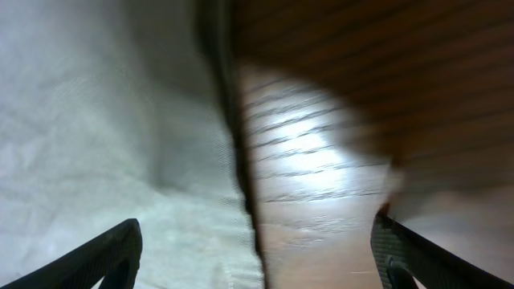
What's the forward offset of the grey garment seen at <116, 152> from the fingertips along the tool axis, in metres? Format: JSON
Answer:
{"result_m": 0.030}
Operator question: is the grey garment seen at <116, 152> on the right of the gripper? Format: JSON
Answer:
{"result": false}
